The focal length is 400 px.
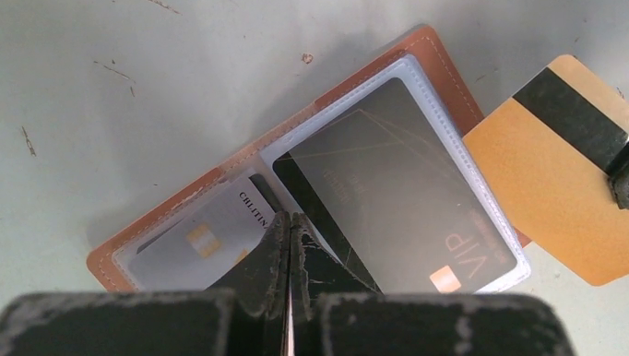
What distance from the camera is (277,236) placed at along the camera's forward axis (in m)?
0.12

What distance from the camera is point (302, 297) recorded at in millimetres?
73

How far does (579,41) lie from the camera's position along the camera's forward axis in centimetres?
17.6

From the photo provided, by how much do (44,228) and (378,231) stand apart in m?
0.12

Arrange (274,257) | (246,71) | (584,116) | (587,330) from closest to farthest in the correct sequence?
(274,257) → (584,116) → (246,71) → (587,330)

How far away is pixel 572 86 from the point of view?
0.12 metres

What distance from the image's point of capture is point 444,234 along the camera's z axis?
15.5 cm

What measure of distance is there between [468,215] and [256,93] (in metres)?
0.09

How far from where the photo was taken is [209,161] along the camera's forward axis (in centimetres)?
14.8

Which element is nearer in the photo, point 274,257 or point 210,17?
point 274,257

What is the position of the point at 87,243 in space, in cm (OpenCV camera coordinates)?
(-8.4, 2.4, 14.2)

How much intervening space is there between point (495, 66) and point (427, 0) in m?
0.04

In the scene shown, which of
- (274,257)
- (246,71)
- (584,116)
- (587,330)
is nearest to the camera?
(274,257)

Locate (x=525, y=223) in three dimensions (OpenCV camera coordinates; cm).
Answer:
(7.8, 1.7, 15.0)

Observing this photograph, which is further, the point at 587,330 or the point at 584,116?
the point at 587,330

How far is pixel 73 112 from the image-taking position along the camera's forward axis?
136 millimetres

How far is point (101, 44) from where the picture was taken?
13.5 centimetres

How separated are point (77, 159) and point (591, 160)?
17.6 cm

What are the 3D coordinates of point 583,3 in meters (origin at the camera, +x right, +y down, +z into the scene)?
(0.115, -0.075, 0.174)

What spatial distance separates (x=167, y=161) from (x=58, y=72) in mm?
48

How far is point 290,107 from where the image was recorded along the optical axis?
152 mm

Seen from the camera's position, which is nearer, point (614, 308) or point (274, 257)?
point (274, 257)

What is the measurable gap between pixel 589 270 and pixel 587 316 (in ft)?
0.18
